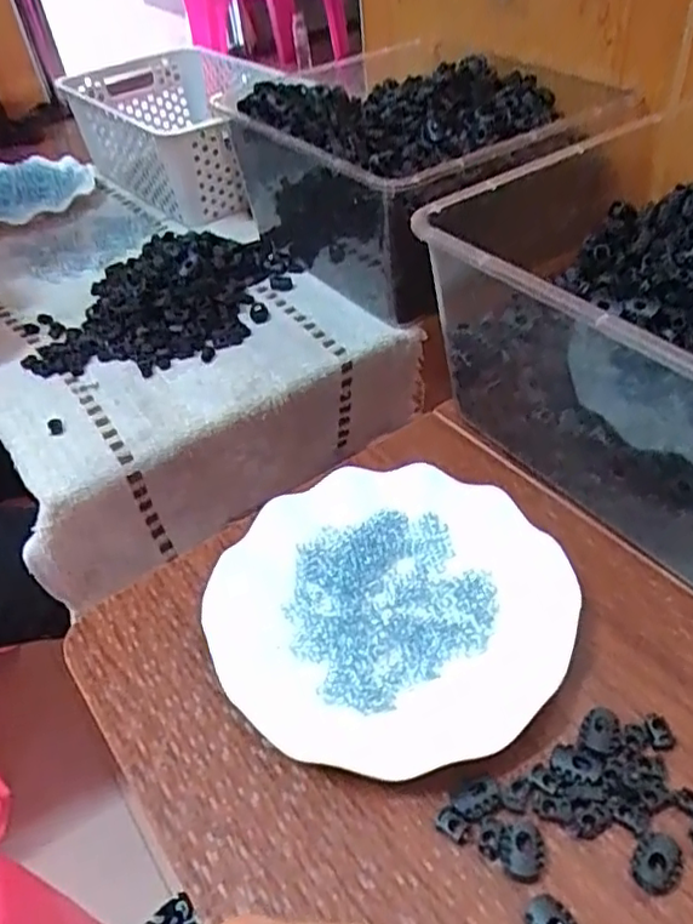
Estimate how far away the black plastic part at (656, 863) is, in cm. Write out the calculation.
Opposite edges: (656, 831), (656, 895)
Physical size ≈ 2.6 cm
Size in the image = 895 − 831 = 64 px
Focal length ≈ 720 px
Distance = focal length × physical size / size in the image = 720 × 2.6 / 64 = 29.2 cm
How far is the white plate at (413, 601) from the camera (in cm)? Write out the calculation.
Opposite edges: (200, 620), (579, 620)
Physical size ≈ 20.2 cm
Size in the image = 579 − 200 = 379 px
Distance = focal length × physical size / size in the image = 720 × 20.2 / 379 = 38.4 cm
